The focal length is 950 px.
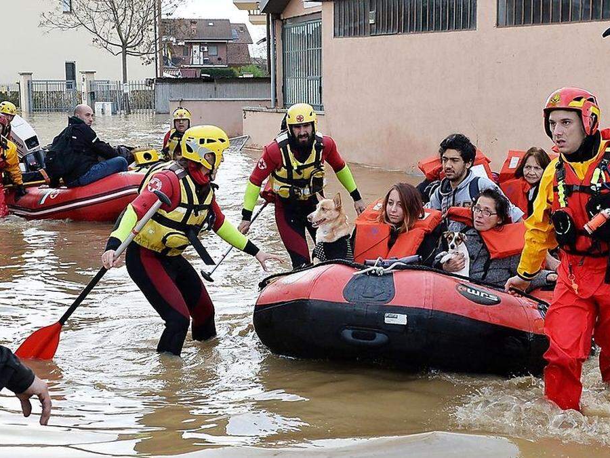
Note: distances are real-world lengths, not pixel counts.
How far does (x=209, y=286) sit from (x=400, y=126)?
897 centimetres

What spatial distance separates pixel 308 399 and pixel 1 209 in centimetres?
821

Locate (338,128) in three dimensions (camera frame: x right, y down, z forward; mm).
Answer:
(677, -2026, 19217)

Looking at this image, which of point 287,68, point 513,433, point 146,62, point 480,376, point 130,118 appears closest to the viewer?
point 513,433

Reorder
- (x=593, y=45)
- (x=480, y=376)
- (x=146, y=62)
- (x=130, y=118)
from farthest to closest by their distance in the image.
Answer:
(x=146, y=62) → (x=130, y=118) → (x=593, y=45) → (x=480, y=376)

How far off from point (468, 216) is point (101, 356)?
8.63 ft

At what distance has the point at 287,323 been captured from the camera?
225 inches

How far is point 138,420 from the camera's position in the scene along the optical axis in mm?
5034

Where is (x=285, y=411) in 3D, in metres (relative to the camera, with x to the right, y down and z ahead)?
(-0.10, 0.99, 5.16)

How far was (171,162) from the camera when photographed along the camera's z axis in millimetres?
6475

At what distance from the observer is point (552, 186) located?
4.79 m

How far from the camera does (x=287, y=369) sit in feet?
19.6

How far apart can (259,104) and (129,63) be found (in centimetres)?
2616

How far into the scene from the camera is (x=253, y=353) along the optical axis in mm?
6384

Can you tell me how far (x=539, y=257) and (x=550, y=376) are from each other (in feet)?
2.05

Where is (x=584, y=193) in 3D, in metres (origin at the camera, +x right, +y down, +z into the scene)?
(1.36, -0.18, 4.63)

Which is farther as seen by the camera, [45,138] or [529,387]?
[45,138]

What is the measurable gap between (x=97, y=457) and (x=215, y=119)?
23.8 m

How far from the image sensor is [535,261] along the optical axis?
5.00 metres

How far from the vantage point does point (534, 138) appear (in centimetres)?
1342

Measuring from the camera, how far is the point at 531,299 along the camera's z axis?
5.68 meters

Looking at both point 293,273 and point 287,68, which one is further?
point 287,68

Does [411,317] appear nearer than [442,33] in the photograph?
Yes
